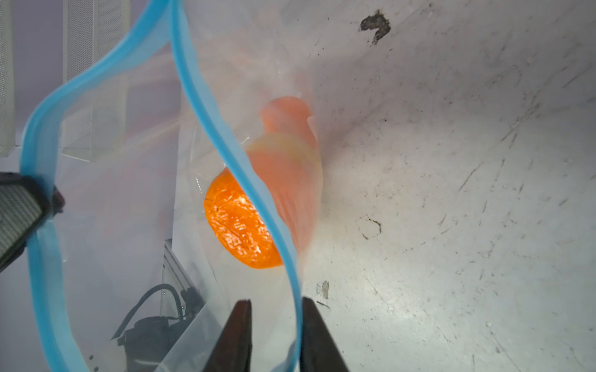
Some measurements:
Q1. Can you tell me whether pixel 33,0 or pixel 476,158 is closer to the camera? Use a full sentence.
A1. In this photo, of pixel 33,0 and pixel 476,158, the one closer to the camera is pixel 476,158.

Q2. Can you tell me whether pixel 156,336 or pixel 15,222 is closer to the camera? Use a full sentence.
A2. In this photo, of pixel 156,336 and pixel 15,222, the one closer to the camera is pixel 15,222.

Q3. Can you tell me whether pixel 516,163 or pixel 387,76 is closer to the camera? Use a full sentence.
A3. In this photo, of pixel 516,163 and pixel 387,76, the one closer to the camera is pixel 516,163.

